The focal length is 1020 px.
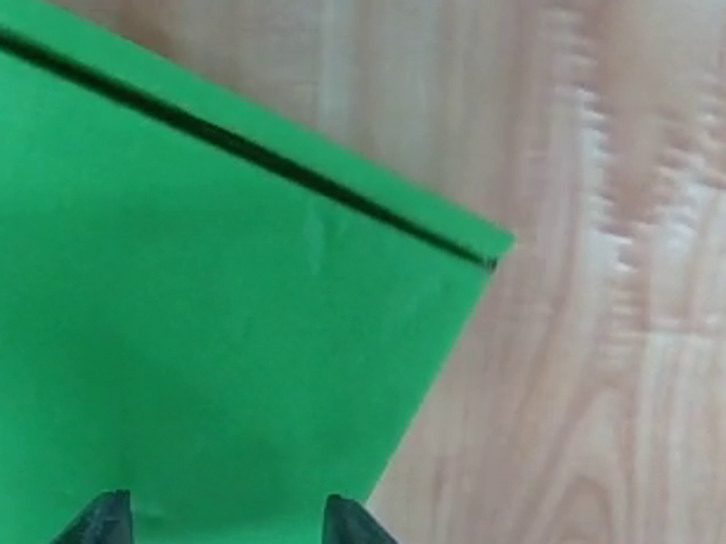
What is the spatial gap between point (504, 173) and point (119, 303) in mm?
72

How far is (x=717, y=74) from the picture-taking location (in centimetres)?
18.3

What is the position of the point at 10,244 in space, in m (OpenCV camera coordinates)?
(-0.047, -0.004, 0.132)

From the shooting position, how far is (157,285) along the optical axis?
138mm

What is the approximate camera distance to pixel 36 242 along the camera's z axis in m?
0.13

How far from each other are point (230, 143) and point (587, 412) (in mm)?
94

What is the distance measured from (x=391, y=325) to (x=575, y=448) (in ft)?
0.22

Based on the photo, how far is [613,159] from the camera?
0.18m

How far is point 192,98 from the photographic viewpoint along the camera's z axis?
13.7cm

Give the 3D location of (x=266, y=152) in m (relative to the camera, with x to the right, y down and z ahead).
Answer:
(-0.013, -0.016, 0.138)

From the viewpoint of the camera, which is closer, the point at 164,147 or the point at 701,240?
the point at 164,147

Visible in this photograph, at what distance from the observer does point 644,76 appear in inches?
7.07

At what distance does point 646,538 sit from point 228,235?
11.8 cm

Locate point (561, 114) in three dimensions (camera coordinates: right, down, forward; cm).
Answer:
(3.2, -2.5, 17.8)

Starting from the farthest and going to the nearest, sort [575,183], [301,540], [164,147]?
[575,183] > [301,540] > [164,147]

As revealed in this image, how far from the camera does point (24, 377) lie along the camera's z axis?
0.14 meters

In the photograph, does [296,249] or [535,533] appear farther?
[535,533]

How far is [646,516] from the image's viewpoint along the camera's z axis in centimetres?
20.7

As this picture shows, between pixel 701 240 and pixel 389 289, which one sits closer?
pixel 389 289

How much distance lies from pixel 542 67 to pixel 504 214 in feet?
0.08

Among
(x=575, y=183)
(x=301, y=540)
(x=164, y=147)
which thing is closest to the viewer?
(x=164, y=147)

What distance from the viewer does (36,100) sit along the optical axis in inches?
5.04
